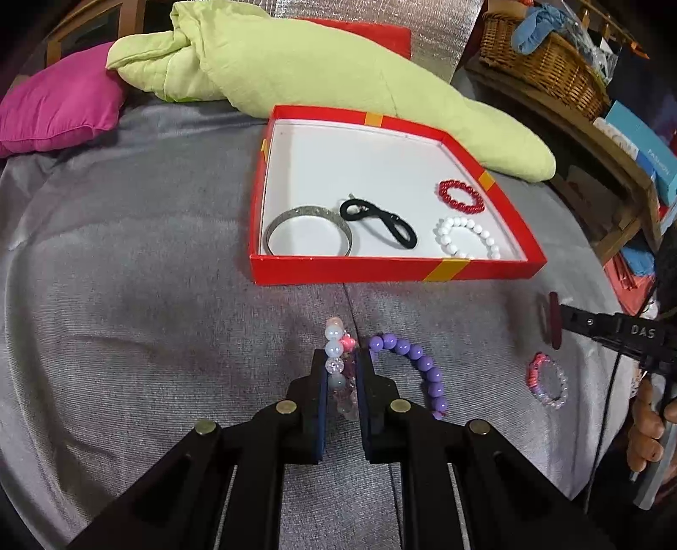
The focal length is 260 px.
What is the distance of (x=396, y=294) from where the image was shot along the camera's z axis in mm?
175

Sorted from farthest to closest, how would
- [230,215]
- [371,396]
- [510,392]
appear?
1. [230,215]
2. [510,392]
3. [371,396]

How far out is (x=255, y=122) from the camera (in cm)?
31.2

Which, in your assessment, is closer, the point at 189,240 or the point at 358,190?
the point at 189,240

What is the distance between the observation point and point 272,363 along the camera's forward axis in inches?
5.25

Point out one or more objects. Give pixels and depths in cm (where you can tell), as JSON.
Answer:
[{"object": "silver bangle", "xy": [309, 229]}, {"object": "black hair tie", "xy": [403, 233]}, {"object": "purple bead bracelet", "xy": [419, 363]}, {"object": "red box", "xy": [380, 270], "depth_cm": 16.8}, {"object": "white bead bracelet", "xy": [467, 237]}, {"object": "long green pillow", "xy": [339, 72], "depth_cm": 25.6}]

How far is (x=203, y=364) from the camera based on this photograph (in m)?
0.12

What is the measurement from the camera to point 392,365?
14.4 centimetres

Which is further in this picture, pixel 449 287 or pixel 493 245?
pixel 493 245

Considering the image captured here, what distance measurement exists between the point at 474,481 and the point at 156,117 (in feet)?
1.66

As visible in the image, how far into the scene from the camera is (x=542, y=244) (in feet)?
0.92

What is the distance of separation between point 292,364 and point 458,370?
0.341 feet

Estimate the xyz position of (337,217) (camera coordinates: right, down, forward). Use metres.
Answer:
(0.000, -0.057, 0.198)

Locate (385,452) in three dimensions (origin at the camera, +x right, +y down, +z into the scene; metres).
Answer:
(0.013, 0.044, 0.060)

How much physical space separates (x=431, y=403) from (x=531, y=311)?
14.9 cm

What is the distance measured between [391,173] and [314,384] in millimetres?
243

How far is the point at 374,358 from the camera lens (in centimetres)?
14.4

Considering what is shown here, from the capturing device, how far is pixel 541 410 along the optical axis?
14.0 cm
